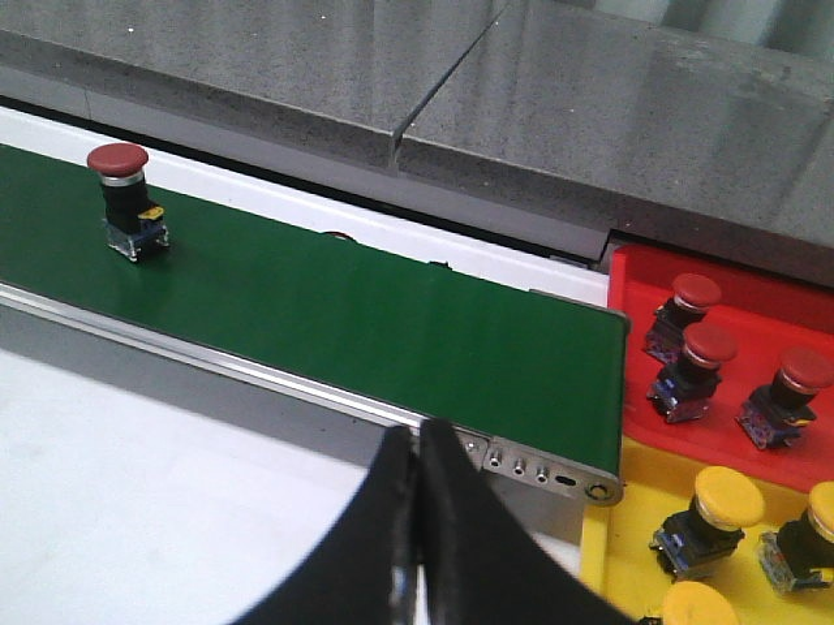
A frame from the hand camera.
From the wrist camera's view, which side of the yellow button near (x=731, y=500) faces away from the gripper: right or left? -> right
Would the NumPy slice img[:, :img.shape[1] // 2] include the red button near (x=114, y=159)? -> yes
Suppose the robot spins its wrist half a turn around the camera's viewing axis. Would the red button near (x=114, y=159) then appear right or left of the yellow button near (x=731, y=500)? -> right
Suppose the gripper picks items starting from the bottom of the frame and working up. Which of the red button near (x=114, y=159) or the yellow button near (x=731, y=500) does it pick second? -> the red button
